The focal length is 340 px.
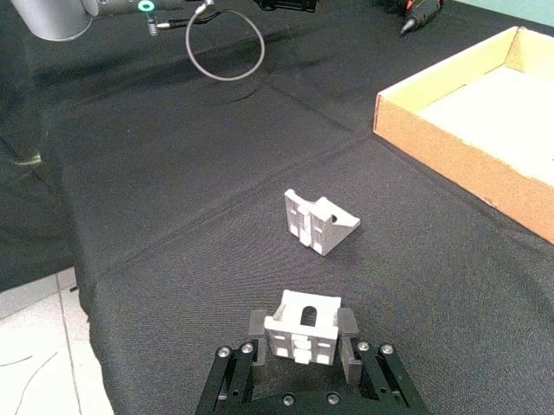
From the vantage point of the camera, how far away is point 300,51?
0.446 m

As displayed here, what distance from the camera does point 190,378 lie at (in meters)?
0.188

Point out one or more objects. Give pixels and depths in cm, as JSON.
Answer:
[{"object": "silver angle iron", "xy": [303, 334], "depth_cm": 14.4}]

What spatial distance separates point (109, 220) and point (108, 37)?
0.393 m

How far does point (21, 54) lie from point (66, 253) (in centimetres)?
63.7

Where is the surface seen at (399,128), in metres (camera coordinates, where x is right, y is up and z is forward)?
(0.105, 0.068, 0.290)

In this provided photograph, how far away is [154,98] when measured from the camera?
1.294 feet

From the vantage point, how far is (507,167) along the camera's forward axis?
8.82 inches

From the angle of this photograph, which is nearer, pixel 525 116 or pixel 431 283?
pixel 431 283

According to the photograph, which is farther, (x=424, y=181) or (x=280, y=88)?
(x=280, y=88)

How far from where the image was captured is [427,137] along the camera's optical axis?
10.58 inches

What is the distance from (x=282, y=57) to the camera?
1.438 ft

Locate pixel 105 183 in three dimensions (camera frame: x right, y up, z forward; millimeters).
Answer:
(-153, 22, 304)

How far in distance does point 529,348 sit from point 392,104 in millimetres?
194

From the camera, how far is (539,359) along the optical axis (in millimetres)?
179

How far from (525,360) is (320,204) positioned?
0.150 metres

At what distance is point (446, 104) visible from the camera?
339 mm

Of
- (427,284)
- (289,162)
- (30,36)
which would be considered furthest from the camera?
(30,36)
